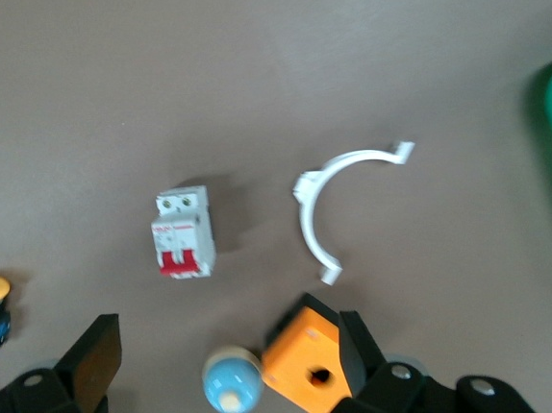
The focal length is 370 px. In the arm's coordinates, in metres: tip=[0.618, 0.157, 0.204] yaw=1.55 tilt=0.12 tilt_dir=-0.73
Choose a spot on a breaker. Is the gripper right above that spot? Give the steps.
Breaker: pixel (182, 228)
Going straight down, the gripper lands at: (257, 202)
Offset right in the picture ≈ -0.058 m
Offset up in the picture ≈ -0.006 m
Picture right, in the arm's axes = (cos(yaw), sin(yaw)) = (cos(1.55), sin(1.55)) = (0.021, 1.000)
Picture up, in the arm's axes = (-sin(yaw), cos(yaw)) = (-1.000, 0.021)
Move = offset right × picture right + offset up × picture up = -0.058 × (0.021, 1.000) + (-0.006) × (-1.000, 0.021) = (0.005, -0.058) m
Target = tip + move = (0.618, 0.157) + (0.005, -0.058) = (0.623, 0.099) m
Distance to move = √(0.005² + (-0.058)²) = 0.058 m
Lined up (within 0.02 m)? 0.058 ≥ 0.02, so no
